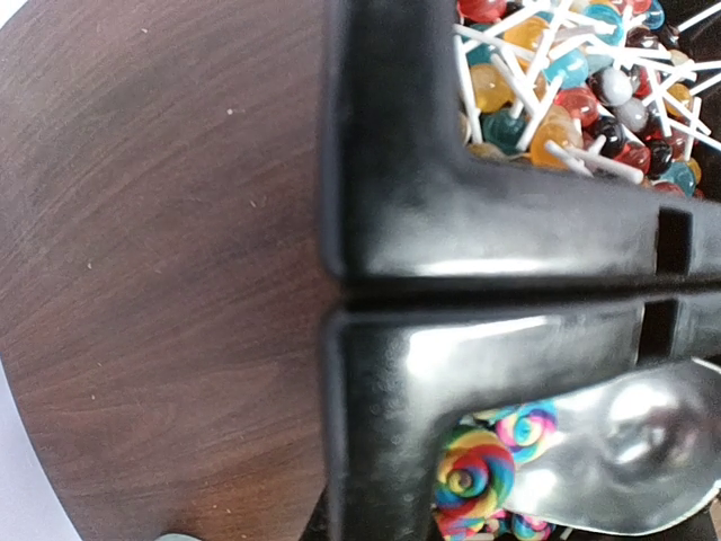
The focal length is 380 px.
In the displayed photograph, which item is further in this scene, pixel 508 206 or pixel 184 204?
pixel 184 204

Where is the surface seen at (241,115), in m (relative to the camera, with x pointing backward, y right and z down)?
(-0.184, -0.069, -0.090)

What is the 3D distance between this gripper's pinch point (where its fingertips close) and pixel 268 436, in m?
0.112

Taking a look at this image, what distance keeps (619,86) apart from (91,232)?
28.3 centimetres

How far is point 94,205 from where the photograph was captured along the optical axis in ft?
0.637

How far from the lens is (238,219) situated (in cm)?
18.5

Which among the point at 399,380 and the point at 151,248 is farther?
the point at 151,248

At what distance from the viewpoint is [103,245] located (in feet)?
0.635

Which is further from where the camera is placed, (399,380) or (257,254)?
(257,254)

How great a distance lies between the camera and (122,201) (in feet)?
0.629

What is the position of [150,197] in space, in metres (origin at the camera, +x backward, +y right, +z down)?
(-0.190, -0.126, -0.048)

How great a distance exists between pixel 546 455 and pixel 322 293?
0.400 feet

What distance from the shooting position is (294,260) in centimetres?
18.3

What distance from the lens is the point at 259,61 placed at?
18.2cm

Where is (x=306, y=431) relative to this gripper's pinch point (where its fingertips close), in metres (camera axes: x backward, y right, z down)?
(-0.091, -0.034, 0.024)

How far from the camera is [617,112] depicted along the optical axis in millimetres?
108

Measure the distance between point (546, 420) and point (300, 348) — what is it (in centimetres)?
11.8

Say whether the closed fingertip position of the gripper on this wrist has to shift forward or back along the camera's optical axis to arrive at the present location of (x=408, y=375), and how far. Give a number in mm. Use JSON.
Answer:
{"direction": "back", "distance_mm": 54}

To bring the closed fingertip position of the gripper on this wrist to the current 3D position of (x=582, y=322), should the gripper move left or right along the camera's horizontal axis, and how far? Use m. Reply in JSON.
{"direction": "right", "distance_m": 0.026}

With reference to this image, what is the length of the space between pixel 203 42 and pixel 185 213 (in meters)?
0.110

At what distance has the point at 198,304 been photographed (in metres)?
0.188

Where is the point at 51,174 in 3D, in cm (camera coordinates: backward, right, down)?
(-19.8, -22.9, -7.7)

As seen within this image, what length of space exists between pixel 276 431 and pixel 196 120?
0.177 metres

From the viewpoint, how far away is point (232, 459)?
18.9 cm

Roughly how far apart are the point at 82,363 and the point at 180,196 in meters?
0.133
